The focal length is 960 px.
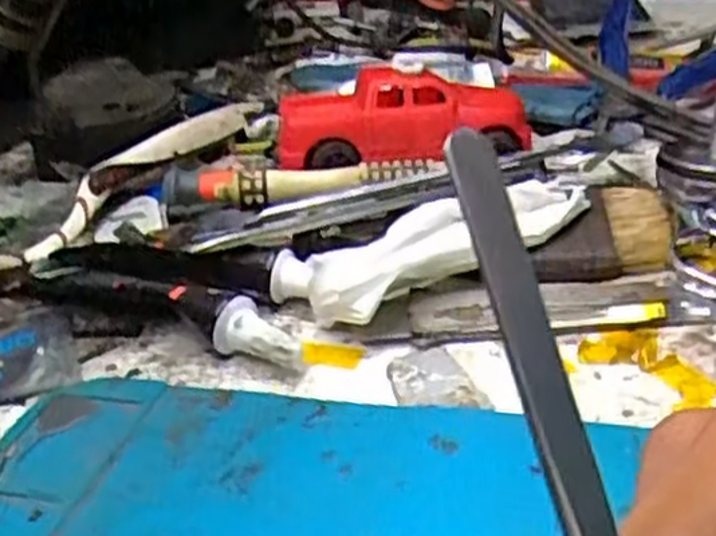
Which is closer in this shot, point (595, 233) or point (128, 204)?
point (595, 233)

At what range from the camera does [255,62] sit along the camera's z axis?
0.527m

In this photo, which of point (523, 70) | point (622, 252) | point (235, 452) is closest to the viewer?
point (235, 452)

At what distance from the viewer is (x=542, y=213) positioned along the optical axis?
303 millimetres

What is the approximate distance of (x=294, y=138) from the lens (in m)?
0.354

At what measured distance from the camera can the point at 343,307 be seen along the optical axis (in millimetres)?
271

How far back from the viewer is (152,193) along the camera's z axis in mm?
386

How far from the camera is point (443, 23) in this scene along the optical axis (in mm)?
539

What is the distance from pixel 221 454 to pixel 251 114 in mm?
220

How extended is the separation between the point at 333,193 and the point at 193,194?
2.35 inches

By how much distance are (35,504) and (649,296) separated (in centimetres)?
17.6

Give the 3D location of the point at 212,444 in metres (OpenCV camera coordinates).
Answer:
(-0.036, 0.044, 0.245)

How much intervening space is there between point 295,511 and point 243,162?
0.215 meters

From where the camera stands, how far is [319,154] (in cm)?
35.3

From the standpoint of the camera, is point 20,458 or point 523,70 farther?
point 523,70

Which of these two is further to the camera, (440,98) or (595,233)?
(440,98)

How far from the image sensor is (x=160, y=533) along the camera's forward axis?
0.222m

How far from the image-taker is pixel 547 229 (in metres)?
0.298

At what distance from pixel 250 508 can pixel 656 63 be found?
0.306 metres

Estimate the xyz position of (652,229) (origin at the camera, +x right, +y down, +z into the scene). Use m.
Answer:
(0.093, -0.012, 0.300)

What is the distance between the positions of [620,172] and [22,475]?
9.09 inches

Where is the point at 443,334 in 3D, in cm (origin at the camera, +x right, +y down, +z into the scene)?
(2.4, 1.9, 27.2)

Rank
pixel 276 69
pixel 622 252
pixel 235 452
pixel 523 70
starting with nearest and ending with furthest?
pixel 235 452 → pixel 622 252 → pixel 523 70 → pixel 276 69
